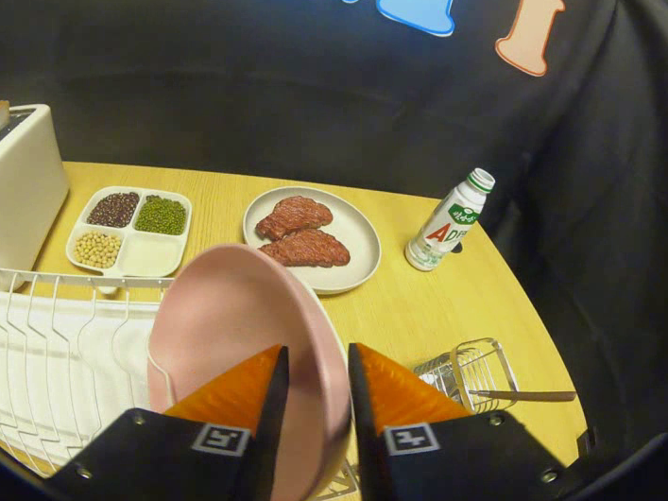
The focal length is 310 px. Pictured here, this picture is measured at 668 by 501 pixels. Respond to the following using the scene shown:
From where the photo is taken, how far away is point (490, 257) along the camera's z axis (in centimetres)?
55.5

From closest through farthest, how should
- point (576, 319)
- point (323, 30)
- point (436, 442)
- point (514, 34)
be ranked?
point (436, 442) → point (323, 30) → point (514, 34) → point (576, 319)

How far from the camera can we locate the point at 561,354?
24.57 inches

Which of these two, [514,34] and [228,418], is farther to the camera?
[514,34]

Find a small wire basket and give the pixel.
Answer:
[458,366]

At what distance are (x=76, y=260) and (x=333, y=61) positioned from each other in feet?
1.55

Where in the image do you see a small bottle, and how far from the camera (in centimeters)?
(449,222), 39.3 centimeters

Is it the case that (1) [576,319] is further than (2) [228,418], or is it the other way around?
(1) [576,319]

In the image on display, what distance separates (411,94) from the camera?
0.46 m

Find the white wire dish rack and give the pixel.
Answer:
(33, 356)

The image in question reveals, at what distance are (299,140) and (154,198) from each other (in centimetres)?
26.0

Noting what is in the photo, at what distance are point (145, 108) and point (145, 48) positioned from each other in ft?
0.37

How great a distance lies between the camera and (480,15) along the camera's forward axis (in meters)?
0.33

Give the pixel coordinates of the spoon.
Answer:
[524, 395]

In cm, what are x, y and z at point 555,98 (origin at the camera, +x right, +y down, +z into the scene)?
(53.1, -39.3, 50.2)

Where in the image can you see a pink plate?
[241, 319]

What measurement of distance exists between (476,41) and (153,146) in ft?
1.98

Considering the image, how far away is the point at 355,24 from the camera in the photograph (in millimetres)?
335

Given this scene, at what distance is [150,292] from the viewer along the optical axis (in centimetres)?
29.0

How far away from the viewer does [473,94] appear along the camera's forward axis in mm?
471

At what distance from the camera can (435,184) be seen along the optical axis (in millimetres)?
647

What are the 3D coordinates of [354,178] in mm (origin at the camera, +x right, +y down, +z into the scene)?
(41, -160, 584)
